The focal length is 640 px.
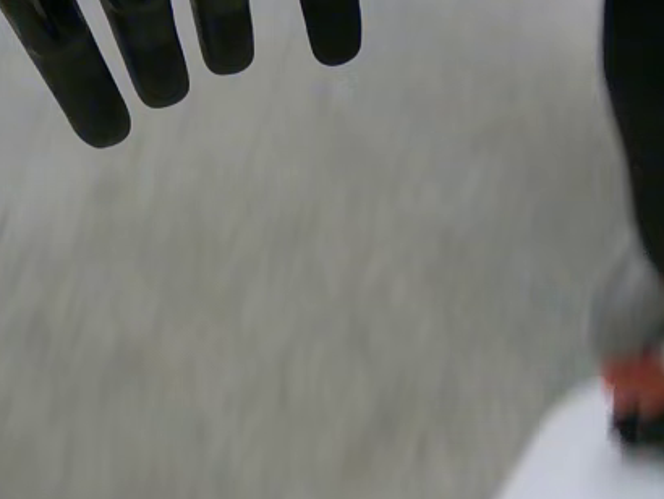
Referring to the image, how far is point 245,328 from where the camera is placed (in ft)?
2.328

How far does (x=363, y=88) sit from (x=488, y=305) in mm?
409

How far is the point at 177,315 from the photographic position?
67.6 centimetres

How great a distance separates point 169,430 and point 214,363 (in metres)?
0.086

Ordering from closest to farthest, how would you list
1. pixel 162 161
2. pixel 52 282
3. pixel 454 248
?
1. pixel 52 282
2. pixel 162 161
3. pixel 454 248

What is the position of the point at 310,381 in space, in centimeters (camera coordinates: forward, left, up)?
(71.7, 2.5, -14.9)

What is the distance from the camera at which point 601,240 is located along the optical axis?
3.891ft

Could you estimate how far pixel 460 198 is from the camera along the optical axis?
1032mm

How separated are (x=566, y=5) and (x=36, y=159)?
149.6 centimetres

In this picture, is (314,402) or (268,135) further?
(268,135)

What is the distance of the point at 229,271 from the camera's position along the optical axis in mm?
737

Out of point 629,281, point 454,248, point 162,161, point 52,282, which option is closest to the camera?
point 629,281

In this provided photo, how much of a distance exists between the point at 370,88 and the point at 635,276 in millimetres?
667

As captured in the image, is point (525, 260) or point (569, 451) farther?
point (525, 260)

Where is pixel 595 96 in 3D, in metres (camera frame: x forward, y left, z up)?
(1.500, -0.624, 0.363)

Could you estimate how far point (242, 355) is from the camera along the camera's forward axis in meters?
0.691

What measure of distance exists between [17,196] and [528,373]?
69.6cm

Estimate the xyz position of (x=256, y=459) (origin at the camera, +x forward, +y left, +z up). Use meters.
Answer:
(0.638, 0.076, -0.211)

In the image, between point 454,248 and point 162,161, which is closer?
point 162,161

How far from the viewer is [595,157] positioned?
1.342m

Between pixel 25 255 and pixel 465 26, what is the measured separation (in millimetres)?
1038

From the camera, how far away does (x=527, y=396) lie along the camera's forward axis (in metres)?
0.881

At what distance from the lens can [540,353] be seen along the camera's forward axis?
0.940 m
